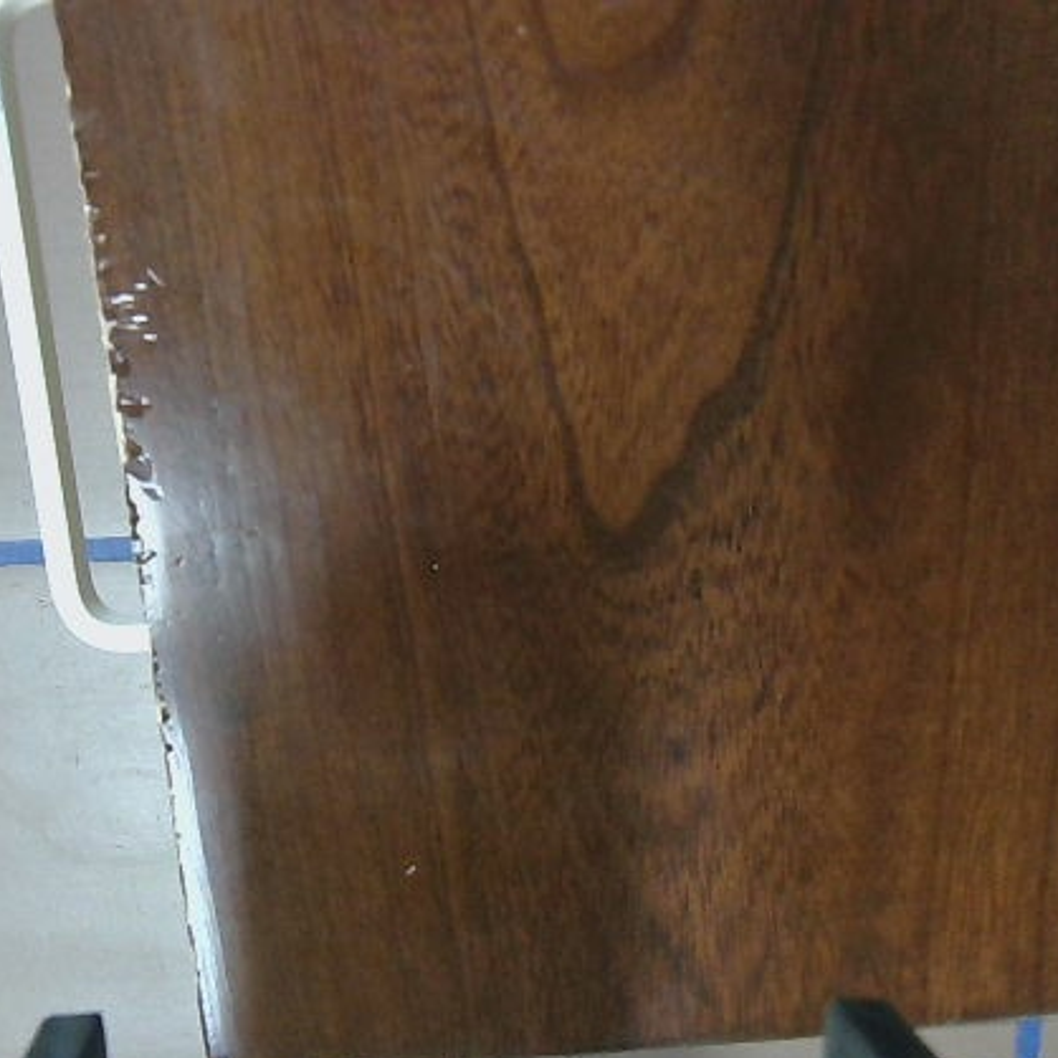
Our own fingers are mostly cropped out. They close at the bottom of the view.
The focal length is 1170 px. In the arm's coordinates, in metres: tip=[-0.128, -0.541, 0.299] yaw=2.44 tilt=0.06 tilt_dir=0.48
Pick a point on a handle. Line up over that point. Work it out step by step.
Handle: pixel (92, 621)
Spot straight below the gripper: (436, 812)
Error right in the image ≈ -0.087 m
Error up in the image ≈ 0.033 m
Image right, in the arm's axes = (cos(yaw), sin(yaw)) = (cos(2.44), sin(2.44)) = (-0.764, 0.645)
Image up, in the arm's axes = (-sin(yaw), cos(yaw)) = (-0.645, -0.764)
Move = error right * image right + error up * image up = -0.087 * (-0.764, 0.645) + 0.033 * (-0.645, -0.764) = (0.045, -0.081) m
Goal = tip + move = (-0.128, -0.541) + (0.045, -0.081) = (-0.083, -0.622) m
Length of the move = sqrt(0.045^2 + (-0.081)^2) = 0.093 m
Lined up already (within 0.02 m)? 0.093 >= 0.02, so no
